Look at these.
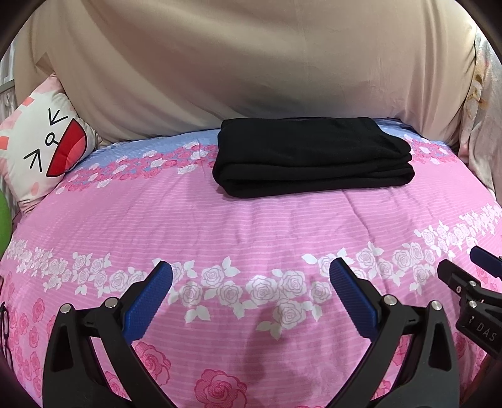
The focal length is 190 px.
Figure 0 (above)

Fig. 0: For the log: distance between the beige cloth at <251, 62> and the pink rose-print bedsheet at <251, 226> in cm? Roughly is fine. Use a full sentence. The distance of the beige cloth at <251, 62> from the pink rose-print bedsheet at <251, 226> is about 31 cm.
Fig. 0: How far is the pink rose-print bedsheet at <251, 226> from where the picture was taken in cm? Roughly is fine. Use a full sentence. The estimated depth of the pink rose-print bedsheet at <251, 226> from the camera is 21 cm.
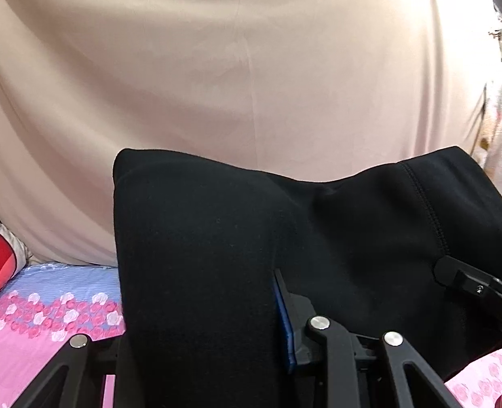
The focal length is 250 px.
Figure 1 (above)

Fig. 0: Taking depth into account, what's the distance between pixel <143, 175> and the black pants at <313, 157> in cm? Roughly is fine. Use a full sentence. A string stretched from pixel <143, 175> to the black pants at <313, 157> would measure 29 cm.
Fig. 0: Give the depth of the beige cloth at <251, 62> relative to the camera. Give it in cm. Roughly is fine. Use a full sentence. Looking through the camera, the beige cloth at <251, 62> is about 30 cm away.
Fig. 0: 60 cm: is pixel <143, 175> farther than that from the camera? No
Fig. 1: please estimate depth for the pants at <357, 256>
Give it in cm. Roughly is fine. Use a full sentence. The pants at <357, 256> have a depth from the camera of 14 cm.
